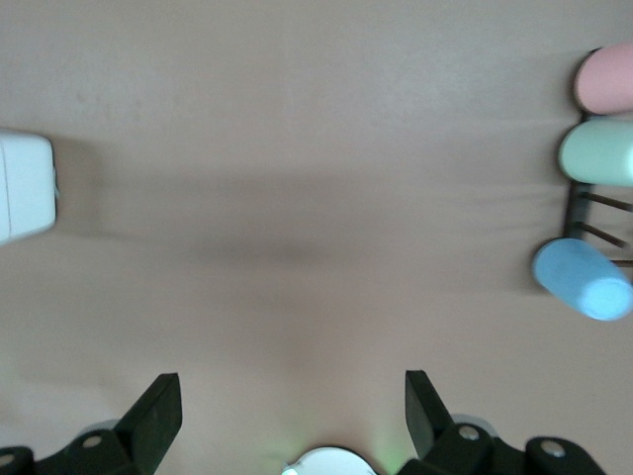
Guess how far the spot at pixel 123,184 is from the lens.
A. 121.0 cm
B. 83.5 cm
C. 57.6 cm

C

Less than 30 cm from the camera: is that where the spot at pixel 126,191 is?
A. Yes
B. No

B

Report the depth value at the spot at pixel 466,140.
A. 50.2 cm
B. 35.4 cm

A

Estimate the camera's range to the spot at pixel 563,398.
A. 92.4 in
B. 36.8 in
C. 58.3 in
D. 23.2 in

D

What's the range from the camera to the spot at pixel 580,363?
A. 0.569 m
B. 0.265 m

A

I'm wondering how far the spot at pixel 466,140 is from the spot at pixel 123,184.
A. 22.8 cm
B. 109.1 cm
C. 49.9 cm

C

